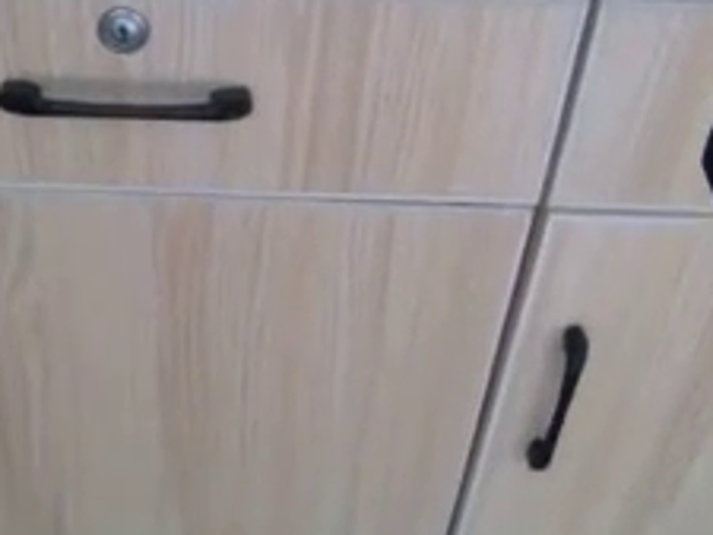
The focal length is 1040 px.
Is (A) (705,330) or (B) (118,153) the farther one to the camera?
(A) (705,330)

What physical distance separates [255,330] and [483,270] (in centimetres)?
13.3

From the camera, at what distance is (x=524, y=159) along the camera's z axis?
1.711ft

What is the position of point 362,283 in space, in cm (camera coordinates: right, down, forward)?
(0.2, 0.9, 57.8)

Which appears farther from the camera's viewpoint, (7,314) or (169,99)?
(7,314)

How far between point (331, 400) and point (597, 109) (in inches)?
9.88

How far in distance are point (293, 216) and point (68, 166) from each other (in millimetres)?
118

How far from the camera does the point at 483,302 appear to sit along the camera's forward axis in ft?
1.957

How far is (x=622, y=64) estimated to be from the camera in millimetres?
485

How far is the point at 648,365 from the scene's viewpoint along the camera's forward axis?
639 mm

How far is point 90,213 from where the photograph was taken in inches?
20.81

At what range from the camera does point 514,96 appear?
49.3cm

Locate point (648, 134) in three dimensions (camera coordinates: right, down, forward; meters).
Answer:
(0.139, -0.065, 0.517)

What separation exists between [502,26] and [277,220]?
154 millimetres

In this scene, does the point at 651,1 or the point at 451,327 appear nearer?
the point at 651,1

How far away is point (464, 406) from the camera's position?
664 mm

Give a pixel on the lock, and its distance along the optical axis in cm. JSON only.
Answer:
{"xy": [125, 26], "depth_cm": 44.7}

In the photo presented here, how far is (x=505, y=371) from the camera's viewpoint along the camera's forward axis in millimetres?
643
